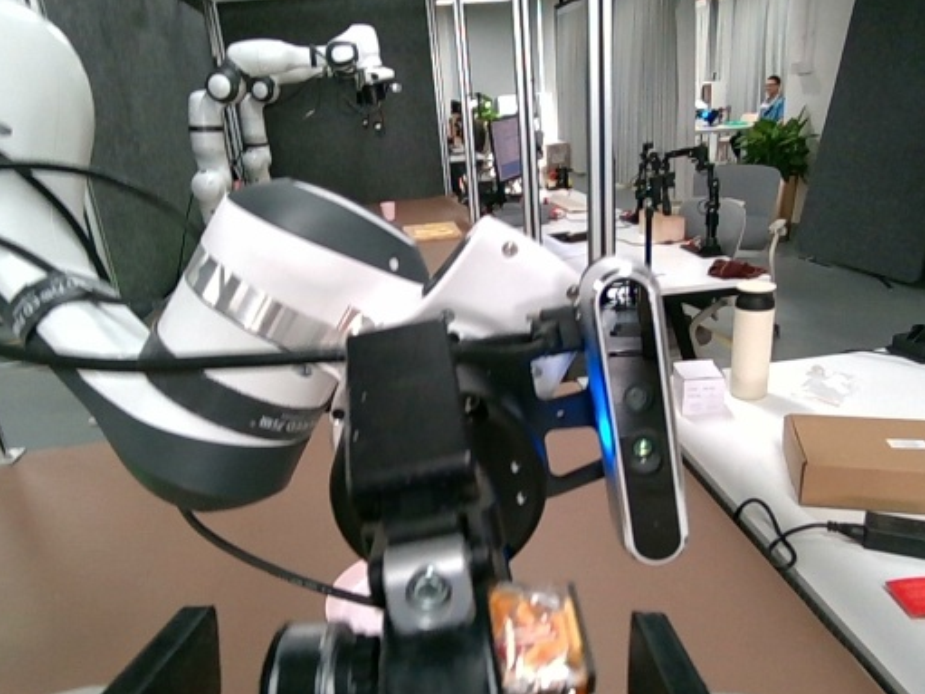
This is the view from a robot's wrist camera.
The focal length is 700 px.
Tell me how to nudge the arm so it's aiming right at the orange switch @ 540,655. Answer in a sentence.
It needs 29 mm to the right and 23 mm down.
How far ahead of the fingertips, along the approach axis, is the orange switch @ 540,655? Tell me briefly.
Roughly 29 mm ahead of the tips.
